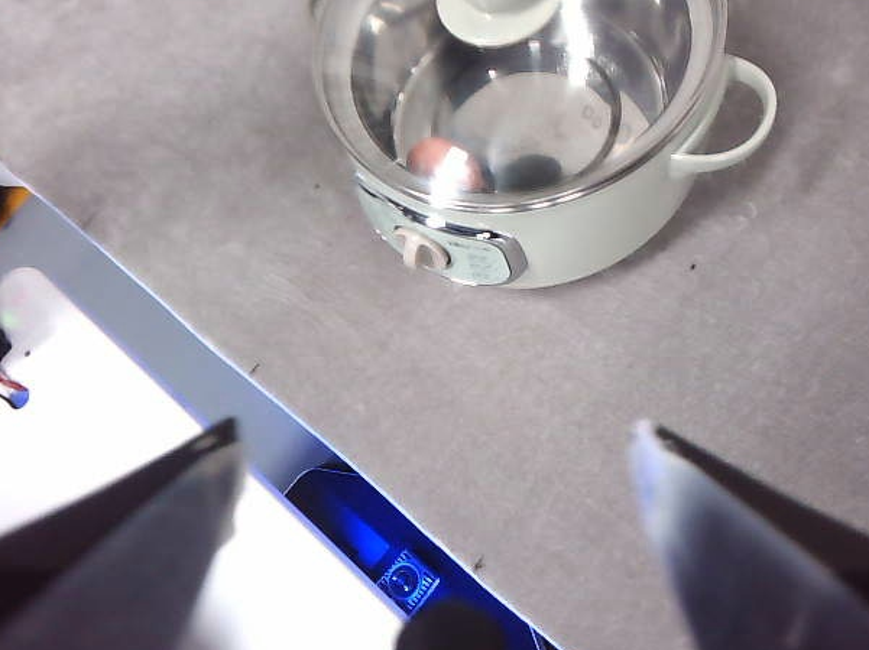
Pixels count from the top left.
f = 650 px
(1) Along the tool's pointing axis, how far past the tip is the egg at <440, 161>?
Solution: 35.1 centimetres
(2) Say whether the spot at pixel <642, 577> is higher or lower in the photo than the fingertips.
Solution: lower
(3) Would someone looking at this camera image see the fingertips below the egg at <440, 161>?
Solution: yes
